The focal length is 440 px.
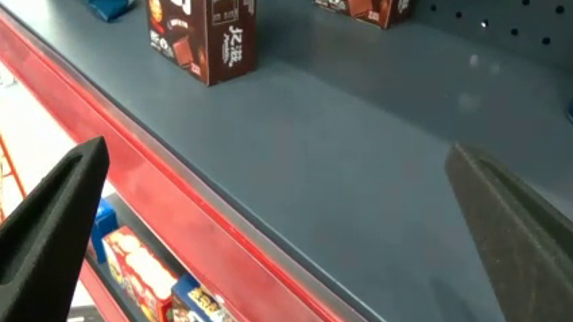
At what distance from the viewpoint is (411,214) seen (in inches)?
9.72

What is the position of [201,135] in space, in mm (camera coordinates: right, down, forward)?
(-56, -17, 286)

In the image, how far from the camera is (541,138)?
312mm

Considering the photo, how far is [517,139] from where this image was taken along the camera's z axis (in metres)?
0.309

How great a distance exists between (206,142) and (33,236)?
0.649ft

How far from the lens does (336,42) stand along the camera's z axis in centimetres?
40.7

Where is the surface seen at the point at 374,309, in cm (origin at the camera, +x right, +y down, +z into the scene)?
(3.8, 6.5, 19.8)

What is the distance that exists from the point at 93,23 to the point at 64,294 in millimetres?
382

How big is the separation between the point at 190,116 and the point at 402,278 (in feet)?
0.563

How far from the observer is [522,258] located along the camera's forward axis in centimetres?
9.5

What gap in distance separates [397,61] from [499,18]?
0.106 m

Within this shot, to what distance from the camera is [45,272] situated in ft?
0.264

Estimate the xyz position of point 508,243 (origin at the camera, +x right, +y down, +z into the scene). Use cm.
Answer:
(4.8, 1.8, 10.0)

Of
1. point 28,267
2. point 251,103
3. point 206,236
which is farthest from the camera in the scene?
point 251,103

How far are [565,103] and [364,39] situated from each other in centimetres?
16.6

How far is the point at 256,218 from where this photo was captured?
0.235m

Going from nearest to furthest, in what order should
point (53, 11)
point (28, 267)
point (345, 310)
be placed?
1. point (28, 267)
2. point (345, 310)
3. point (53, 11)

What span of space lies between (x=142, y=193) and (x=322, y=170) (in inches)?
4.63

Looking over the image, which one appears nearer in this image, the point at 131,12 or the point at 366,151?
the point at 366,151

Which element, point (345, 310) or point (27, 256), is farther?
point (345, 310)

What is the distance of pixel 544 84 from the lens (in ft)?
1.216

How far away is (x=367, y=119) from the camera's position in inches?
12.37
